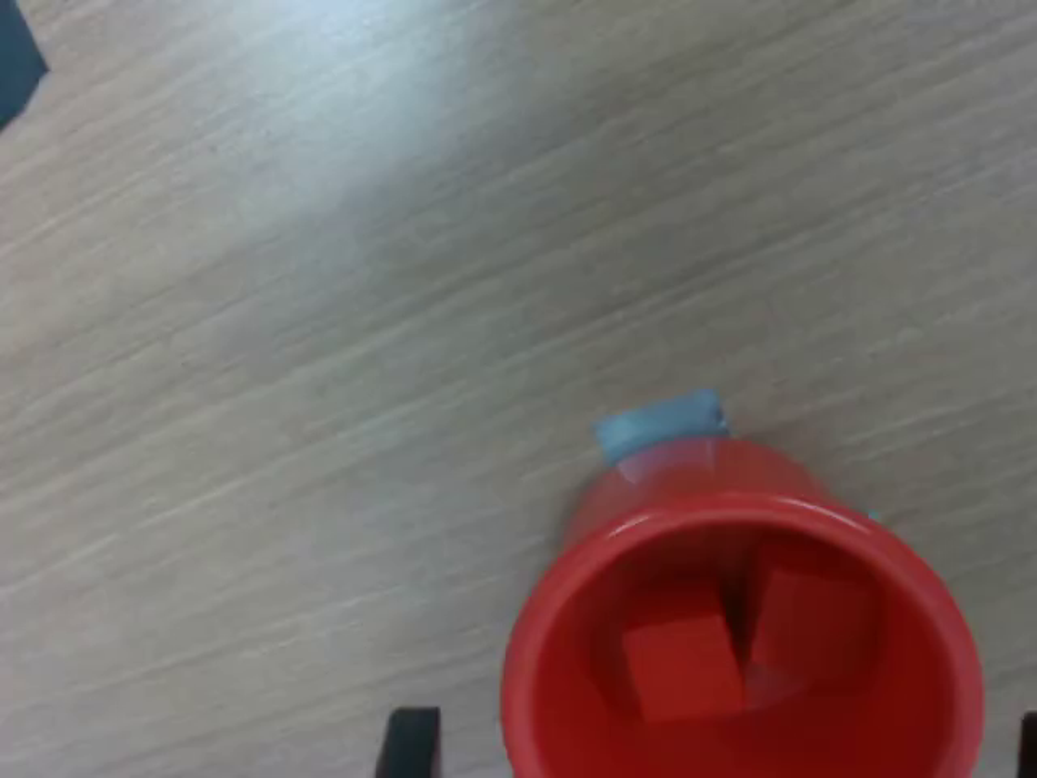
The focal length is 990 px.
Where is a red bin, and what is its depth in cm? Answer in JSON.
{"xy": [689, 509], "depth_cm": 19.7}
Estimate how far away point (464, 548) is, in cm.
27.8
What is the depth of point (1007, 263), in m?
0.247
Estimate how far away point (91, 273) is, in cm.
27.0
